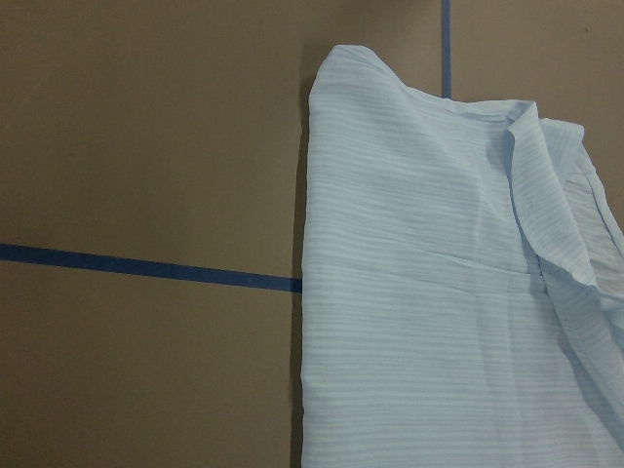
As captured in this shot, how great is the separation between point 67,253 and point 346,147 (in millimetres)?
216

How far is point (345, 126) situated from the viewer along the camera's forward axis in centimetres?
37.2

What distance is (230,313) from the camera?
12.14 inches

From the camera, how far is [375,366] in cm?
33.4

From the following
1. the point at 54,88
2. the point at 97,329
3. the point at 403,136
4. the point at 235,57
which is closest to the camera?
the point at 97,329

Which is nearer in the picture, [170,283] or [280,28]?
[170,283]

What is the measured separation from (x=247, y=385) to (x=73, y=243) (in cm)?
14.5

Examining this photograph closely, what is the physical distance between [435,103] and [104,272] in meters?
0.30

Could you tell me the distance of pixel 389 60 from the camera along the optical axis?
0.40 meters

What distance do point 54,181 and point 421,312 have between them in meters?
0.28

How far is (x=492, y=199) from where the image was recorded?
0.40 m

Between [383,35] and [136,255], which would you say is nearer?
[136,255]

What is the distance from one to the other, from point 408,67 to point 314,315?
23.9cm

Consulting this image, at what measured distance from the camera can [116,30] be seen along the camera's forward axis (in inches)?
12.91

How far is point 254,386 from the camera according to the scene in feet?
0.99

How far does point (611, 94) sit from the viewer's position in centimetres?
49.2

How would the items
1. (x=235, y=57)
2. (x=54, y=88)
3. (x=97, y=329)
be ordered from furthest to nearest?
(x=235, y=57)
(x=54, y=88)
(x=97, y=329)

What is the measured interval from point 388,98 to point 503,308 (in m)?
0.20

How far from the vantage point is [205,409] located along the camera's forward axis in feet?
0.95

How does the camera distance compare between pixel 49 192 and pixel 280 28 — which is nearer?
pixel 49 192

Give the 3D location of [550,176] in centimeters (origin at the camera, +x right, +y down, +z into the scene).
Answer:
(22.7, -5.7, 43.2)

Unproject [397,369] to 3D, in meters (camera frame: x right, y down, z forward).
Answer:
(0.063, 0.099, 0.339)

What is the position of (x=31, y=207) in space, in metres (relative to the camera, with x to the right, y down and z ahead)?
(-0.177, -0.019, 0.285)
